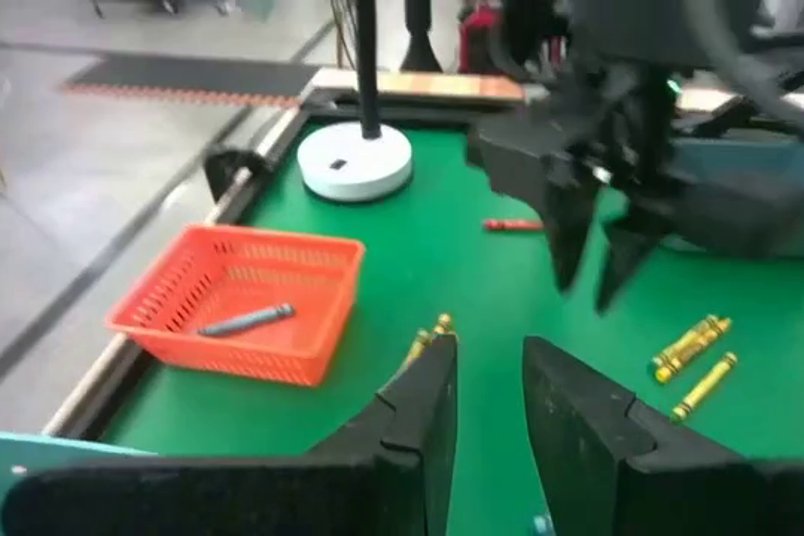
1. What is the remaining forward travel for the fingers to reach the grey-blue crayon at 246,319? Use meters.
0.252 meters
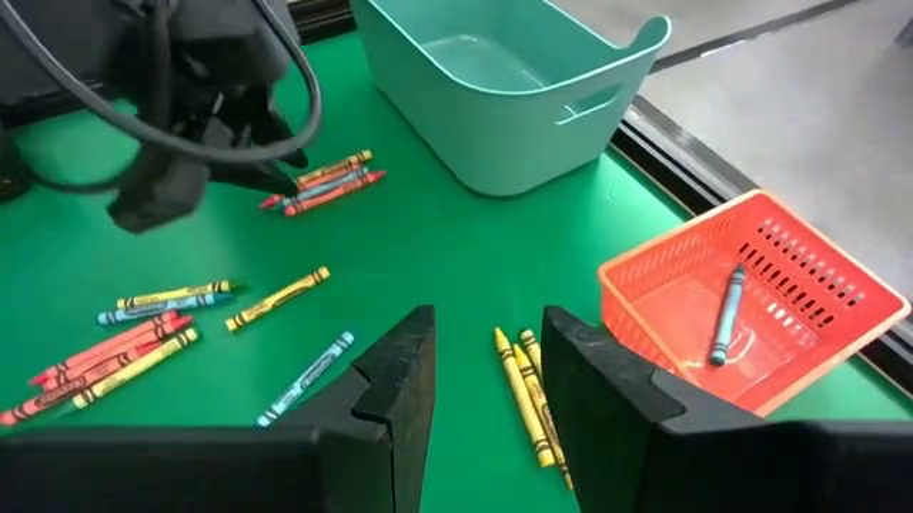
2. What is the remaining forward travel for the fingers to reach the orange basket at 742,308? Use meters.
0.201 meters
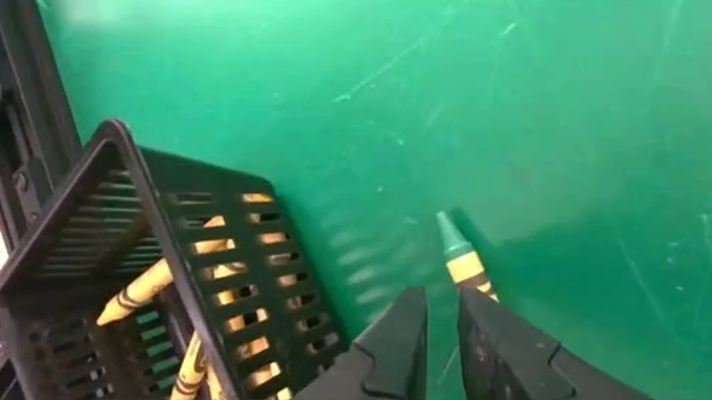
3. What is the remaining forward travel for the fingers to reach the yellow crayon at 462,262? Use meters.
0.012 meters
